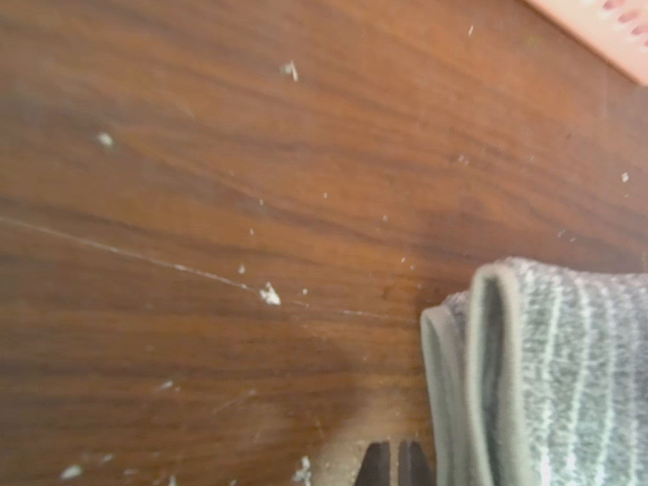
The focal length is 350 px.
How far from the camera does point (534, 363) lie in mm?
115

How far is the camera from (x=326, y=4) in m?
0.13

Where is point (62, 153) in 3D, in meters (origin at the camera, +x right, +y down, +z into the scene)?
(-0.063, -0.021, 0.101)

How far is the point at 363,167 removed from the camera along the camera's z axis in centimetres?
12.5

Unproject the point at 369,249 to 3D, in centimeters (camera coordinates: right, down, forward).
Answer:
(1.7, 0.2, 12.3)

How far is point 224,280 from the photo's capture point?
10.8cm

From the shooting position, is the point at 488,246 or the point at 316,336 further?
the point at 488,246

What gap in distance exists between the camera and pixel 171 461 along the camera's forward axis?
10.0 cm

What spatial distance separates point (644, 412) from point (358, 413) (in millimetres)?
111

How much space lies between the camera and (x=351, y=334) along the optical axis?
0.388 ft

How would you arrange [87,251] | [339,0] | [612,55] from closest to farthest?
[87,251] → [339,0] → [612,55]

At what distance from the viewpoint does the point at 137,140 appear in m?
0.11

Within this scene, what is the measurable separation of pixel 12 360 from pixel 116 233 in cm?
3.3

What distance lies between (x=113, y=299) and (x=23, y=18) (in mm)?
68

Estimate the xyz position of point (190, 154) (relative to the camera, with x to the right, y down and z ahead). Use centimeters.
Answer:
(-3.6, -2.4, 10.9)

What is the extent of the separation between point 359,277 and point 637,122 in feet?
0.73

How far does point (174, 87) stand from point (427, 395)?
12.4 centimetres

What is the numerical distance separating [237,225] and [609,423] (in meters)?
0.15

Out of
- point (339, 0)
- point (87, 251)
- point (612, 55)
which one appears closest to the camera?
point (87, 251)

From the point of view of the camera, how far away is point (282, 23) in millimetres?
121

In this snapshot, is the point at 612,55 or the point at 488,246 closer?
the point at 488,246

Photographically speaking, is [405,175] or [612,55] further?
[612,55]

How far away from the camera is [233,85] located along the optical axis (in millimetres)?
114
